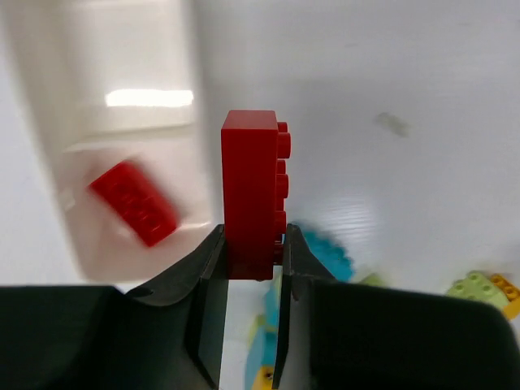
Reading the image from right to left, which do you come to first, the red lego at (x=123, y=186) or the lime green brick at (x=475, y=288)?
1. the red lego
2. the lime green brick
2
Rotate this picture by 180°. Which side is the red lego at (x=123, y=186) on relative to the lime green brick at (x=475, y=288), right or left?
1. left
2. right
2
